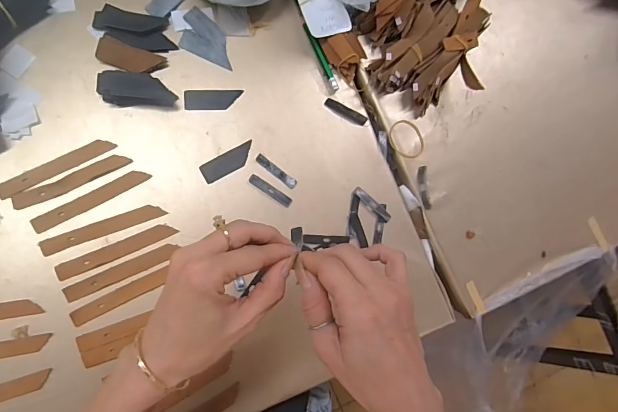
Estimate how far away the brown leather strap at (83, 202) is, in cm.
41.1
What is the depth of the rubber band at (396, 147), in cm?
45.7
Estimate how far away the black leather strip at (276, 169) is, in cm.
43.6
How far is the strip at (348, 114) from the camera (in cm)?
45.9
